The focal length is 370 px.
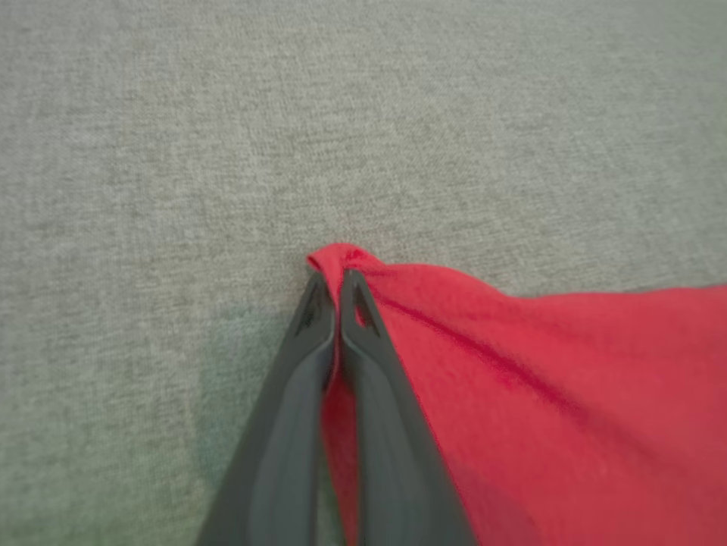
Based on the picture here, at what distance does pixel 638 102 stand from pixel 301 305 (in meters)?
0.144

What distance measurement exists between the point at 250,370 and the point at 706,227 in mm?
152

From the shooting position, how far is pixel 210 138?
0.307ft

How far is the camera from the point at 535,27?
0.461 feet

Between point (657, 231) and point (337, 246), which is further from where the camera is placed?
point (657, 231)

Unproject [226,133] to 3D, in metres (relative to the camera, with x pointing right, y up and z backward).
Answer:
(-0.037, 0.038, -0.095)

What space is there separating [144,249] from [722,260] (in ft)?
0.571

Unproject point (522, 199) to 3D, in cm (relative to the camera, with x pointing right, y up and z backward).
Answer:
(4.7, 2.2, -11.3)

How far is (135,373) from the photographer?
75 millimetres

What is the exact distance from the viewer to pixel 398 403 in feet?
0.224

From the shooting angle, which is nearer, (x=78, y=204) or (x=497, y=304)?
(x=78, y=204)

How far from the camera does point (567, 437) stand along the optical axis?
9.7cm

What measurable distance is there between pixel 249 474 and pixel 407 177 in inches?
3.22

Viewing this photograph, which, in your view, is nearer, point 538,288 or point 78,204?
point 78,204

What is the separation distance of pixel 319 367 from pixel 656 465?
94 mm

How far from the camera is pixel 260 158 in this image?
9.5cm

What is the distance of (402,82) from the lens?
0.115m

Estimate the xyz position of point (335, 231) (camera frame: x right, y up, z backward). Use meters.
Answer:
(-0.007, 0.011, -0.095)

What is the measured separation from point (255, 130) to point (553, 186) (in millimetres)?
90

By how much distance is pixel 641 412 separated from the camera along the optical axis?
0.104 m

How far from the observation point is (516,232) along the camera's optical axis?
4.30 inches

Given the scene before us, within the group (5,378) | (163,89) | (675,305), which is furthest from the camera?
(675,305)

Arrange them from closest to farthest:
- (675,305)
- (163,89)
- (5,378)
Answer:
(5,378)
(163,89)
(675,305)
